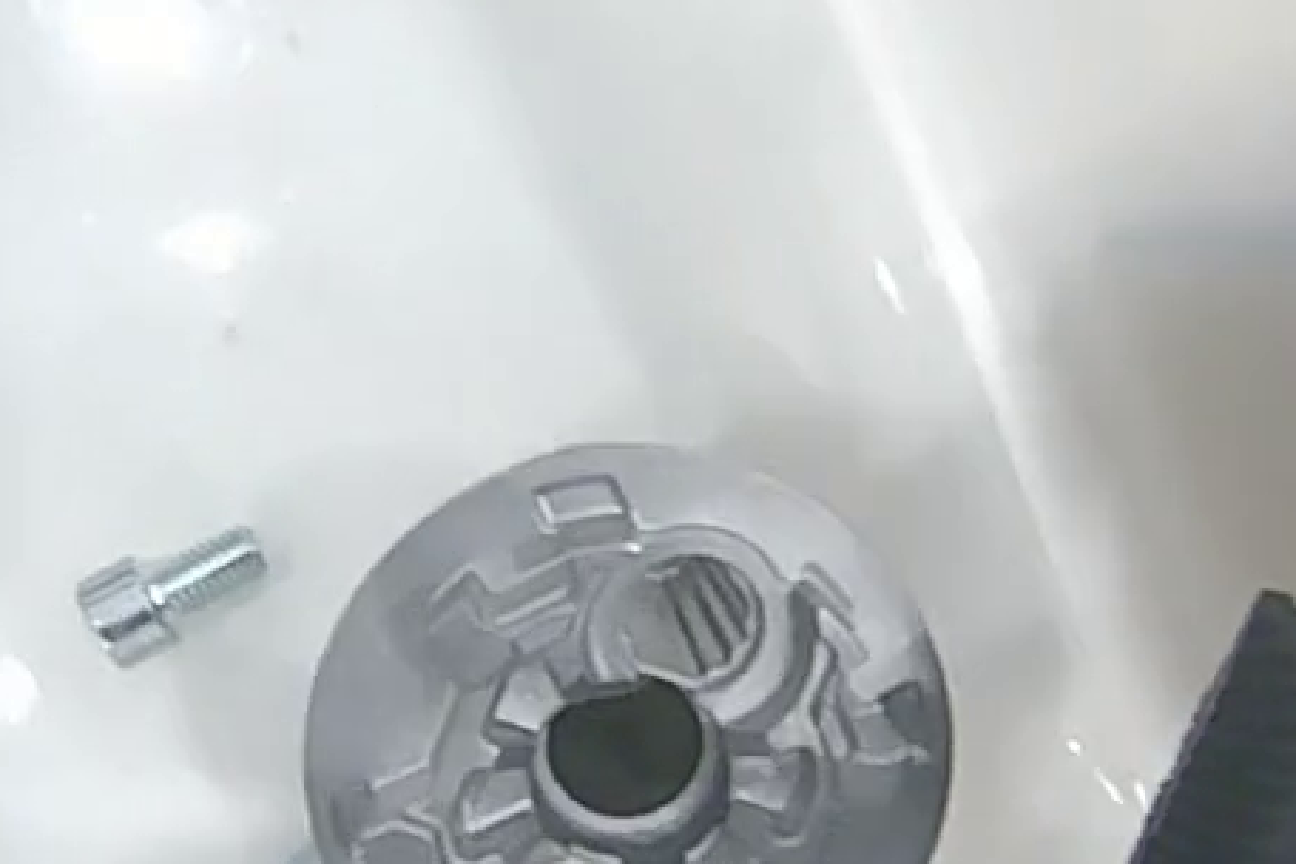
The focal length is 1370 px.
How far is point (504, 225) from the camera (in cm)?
16.9
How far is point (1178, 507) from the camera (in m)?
0.179
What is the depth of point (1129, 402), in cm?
17.5
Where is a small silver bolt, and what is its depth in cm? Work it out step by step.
Location: (135, 598)
Edge pixels: (91, 630), (259, 546)
Apparent size = √((259 - 91)² + (630 - 546)²) = 188 px
True size ≈ 2.5 cm
Distance = focal length × true size / apparent size = 1370 × 2.5 / 188 = 18.2 cm
